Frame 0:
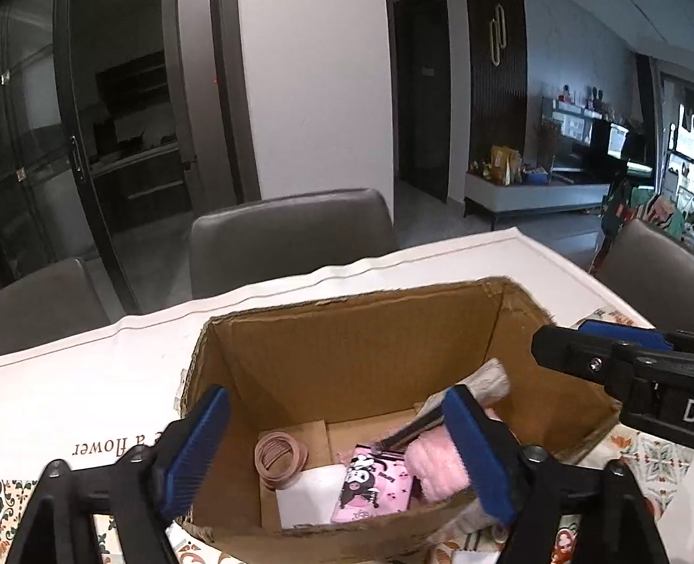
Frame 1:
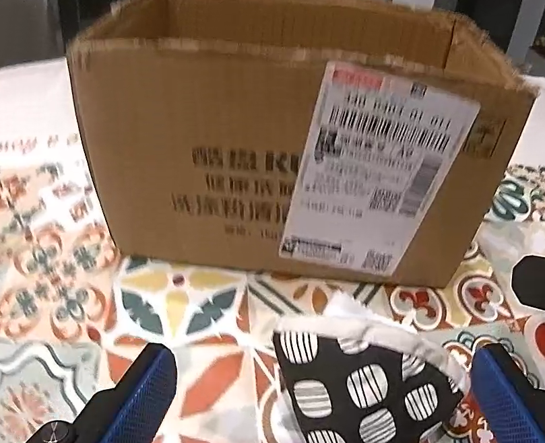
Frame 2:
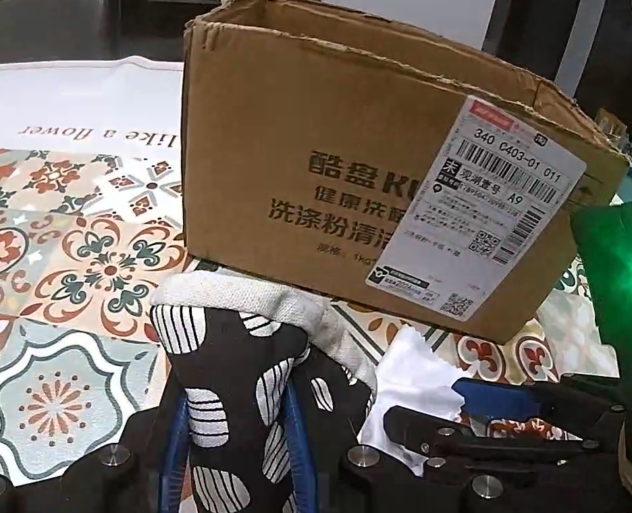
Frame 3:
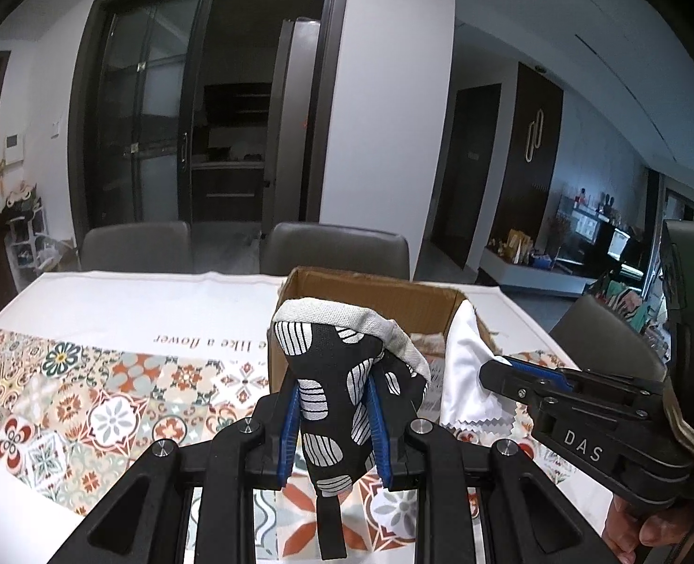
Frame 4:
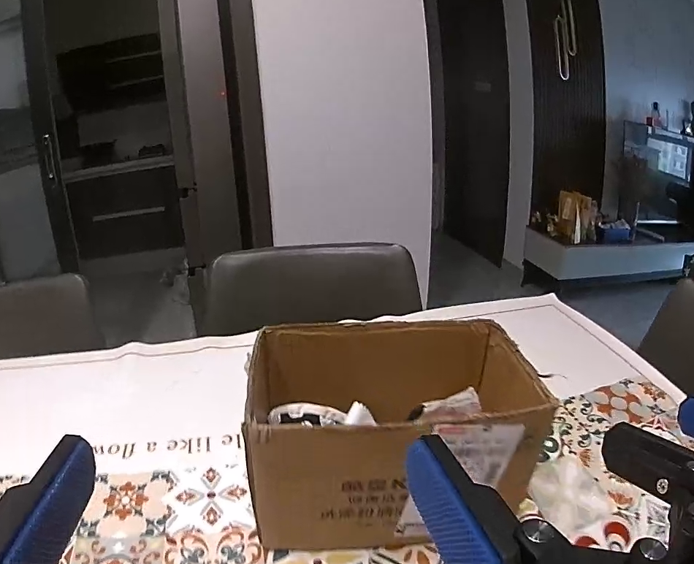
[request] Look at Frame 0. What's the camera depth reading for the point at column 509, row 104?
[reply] about 213.6 cm
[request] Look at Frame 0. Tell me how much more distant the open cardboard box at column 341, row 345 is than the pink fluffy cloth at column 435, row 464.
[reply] about 5.3 cm
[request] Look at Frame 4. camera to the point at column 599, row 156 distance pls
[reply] about 258.6 cm
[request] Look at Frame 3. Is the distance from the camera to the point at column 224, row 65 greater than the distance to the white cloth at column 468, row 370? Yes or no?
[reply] yes
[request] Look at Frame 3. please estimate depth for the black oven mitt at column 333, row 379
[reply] about 9.3 cm
